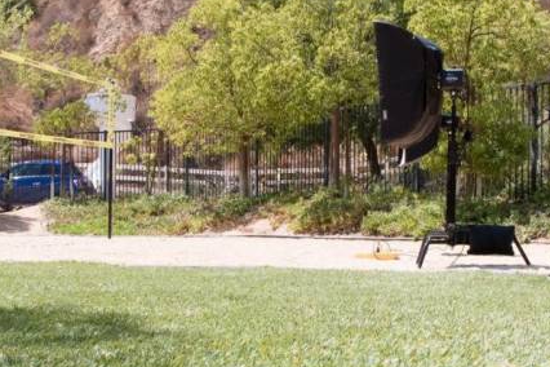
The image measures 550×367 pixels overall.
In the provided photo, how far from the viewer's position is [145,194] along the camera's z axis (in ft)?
71.9

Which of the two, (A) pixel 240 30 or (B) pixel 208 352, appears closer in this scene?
(B) pixel 208 352

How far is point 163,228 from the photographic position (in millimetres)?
18593

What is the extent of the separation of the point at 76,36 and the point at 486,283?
35.9 m

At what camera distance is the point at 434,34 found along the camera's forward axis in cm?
1726

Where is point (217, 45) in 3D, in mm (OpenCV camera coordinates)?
(-1221, -2933, 19989)

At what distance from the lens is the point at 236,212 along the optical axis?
1903 cm

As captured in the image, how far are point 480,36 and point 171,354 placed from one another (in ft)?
50.8

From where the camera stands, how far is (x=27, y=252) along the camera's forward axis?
955 centimetres

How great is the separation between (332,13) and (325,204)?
541cm

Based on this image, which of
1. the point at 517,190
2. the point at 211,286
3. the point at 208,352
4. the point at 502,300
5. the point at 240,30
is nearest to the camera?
the point at 208,352

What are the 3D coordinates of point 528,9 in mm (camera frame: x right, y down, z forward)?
(5020, -3416, 18167)

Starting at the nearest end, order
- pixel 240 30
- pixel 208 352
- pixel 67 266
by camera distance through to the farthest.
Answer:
pixel 208 352 → pixel 67 266 → pixel 240 30

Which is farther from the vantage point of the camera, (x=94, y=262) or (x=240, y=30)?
(x=240, y=30)

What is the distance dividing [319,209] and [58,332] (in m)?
14.1

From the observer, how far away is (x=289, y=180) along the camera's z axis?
21869 millimetres

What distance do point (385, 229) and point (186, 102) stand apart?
6.17m

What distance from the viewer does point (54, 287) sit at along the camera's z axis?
16.4 ft

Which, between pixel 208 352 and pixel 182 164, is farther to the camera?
pixel 182 164

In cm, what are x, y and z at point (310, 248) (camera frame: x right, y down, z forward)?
(43, 79, 1099)

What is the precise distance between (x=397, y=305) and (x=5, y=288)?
7.16 ft

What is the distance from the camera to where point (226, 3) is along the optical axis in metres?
20.5

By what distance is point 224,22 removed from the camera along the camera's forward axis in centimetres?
2066
